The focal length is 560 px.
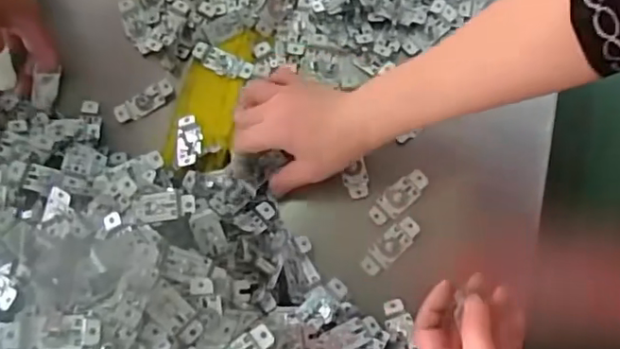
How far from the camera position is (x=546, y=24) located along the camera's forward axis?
39.6 cm

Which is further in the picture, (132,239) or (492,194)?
(492,194)

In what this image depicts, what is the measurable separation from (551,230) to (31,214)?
493 mm

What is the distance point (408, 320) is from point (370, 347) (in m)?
0.048

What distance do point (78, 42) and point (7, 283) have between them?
0.270 metres

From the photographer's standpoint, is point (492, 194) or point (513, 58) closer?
point (513, 58)

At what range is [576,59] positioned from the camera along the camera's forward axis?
0.391 m

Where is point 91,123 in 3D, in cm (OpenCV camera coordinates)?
(-22.1, -5.2, 56.9)

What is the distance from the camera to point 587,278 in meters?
0.540

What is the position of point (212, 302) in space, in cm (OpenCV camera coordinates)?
(-7.6, 9.9, 43.4)

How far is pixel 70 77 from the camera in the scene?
59.7 centimetres

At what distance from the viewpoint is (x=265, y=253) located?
0.513 m

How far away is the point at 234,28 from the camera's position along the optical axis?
1.940 feet

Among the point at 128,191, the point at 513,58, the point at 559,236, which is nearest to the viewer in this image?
the point at 513,58

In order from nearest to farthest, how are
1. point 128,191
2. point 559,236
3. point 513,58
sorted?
point 513,58
point 128,191
point 559,236

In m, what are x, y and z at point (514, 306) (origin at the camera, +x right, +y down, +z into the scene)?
(0.164, 0.106, 0.447)

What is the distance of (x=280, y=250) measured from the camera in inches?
19.79

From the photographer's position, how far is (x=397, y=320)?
1.686ft

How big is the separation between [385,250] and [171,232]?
19.7 cm

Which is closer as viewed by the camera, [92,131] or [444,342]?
[444,342]

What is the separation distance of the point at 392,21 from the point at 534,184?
0.222 meters

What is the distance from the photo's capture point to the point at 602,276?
53.7cm

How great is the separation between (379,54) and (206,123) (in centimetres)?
19.3
